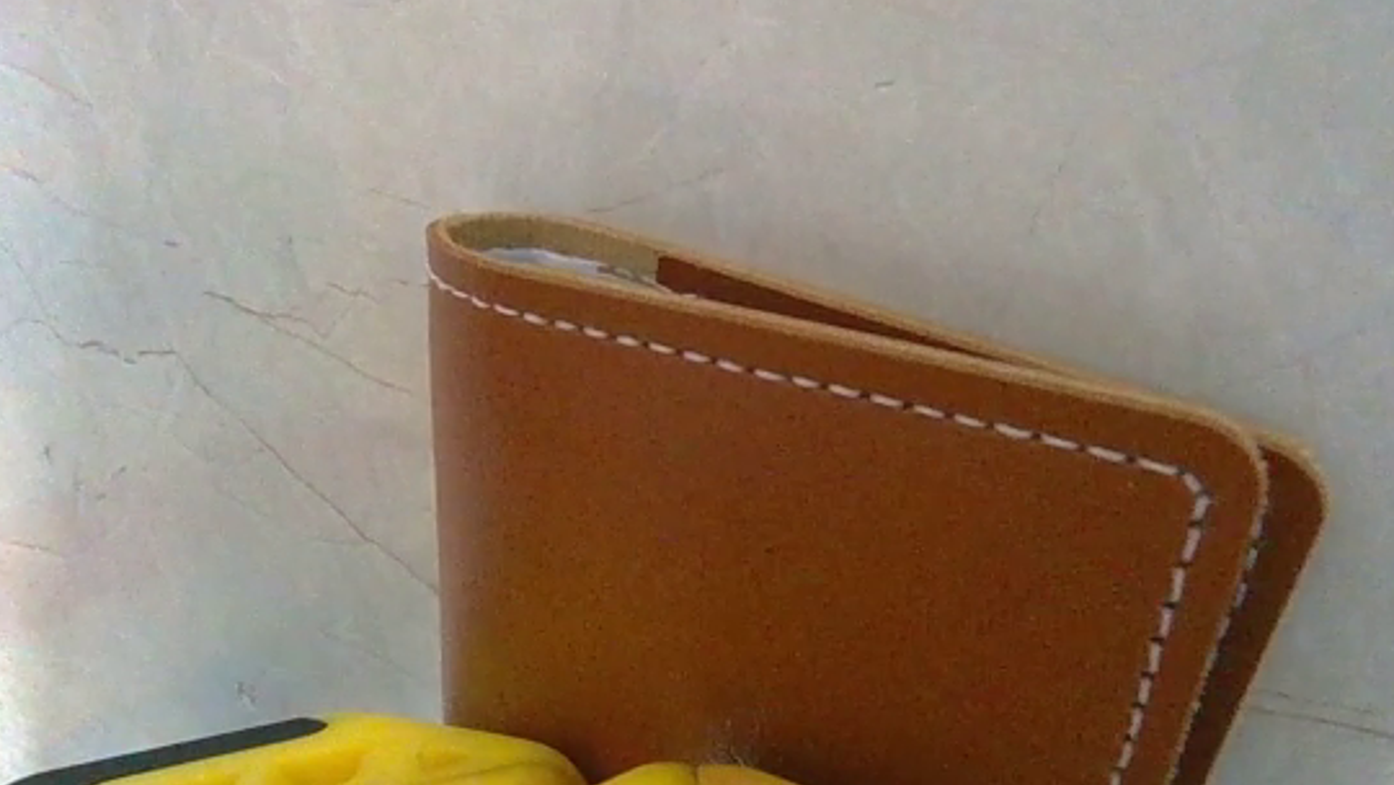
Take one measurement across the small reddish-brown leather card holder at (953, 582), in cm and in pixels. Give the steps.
Real span ≈ 7.3 cm
Opposite edges: (437, 453), (1243, 696)
Span in pixels = √((1243 - 437)² + (696 - 453)²) = 842 px
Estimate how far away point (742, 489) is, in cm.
8.1
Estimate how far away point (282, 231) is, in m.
0.129
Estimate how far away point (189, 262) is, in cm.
14.2
